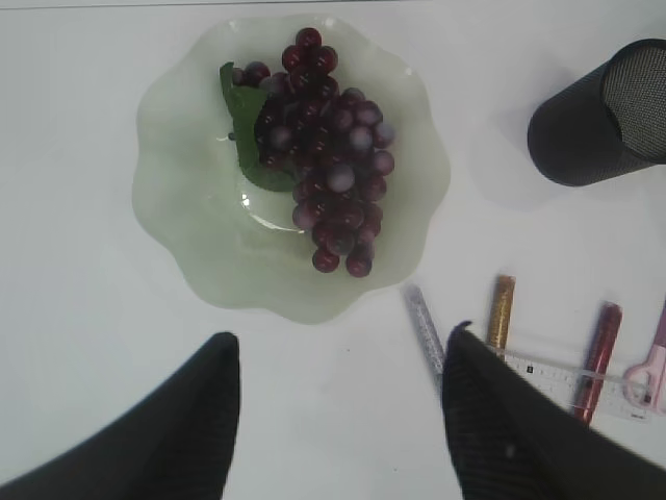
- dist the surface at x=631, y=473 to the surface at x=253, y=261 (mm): 328
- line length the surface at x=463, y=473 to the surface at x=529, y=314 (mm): 338
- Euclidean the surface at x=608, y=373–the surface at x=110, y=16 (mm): 490
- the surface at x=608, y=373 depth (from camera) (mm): 420
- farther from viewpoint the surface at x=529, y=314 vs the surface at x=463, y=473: surface at x=529, y=314
